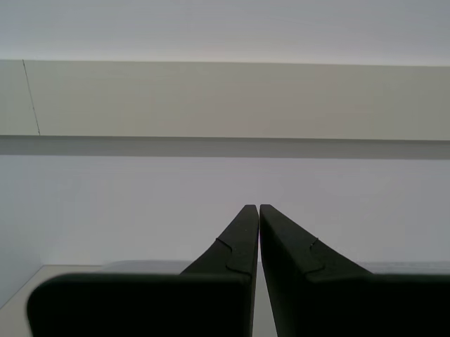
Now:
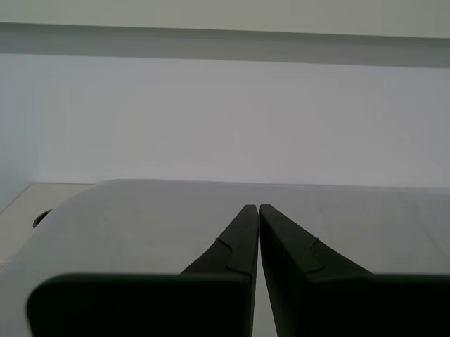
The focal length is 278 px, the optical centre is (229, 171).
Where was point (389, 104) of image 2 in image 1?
[367, 189]
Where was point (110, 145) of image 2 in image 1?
[120, 229]
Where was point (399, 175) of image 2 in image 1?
[387, 251]
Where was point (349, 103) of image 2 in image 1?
[332, 189]
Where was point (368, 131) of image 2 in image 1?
[352, 212]
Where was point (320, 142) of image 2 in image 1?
[310, 223]
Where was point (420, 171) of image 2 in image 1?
[405, 247]
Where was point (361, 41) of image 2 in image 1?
[336, 141]
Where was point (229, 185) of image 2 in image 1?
hidden
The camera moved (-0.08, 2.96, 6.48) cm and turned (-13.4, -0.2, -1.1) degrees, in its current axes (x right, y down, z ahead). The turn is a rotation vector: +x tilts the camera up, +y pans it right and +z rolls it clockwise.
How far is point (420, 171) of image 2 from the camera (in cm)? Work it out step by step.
In image 1: (405, 247)
Lens distortion: small
Without the rotation = (405, 247) rotated by (13.4, 0.2, 1.1) degrees = (399, 183)
Disparity in x = 399 - 420 = -21 px
Pixels from centre = 399 - 229 = 170 px
Depth = (focal length * move right - pixels from centre * move ahead) / disparity = (278 * (-0.08) - 170 * 6.48) / (-21) = (-22.24 - 1101.6) / (-21) = -1123.84 / (-21) = 53.5 cm
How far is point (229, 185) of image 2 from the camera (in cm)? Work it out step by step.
In image 1: hidden, so can't triangulate
Depth by eye ≈ 55.1 cm
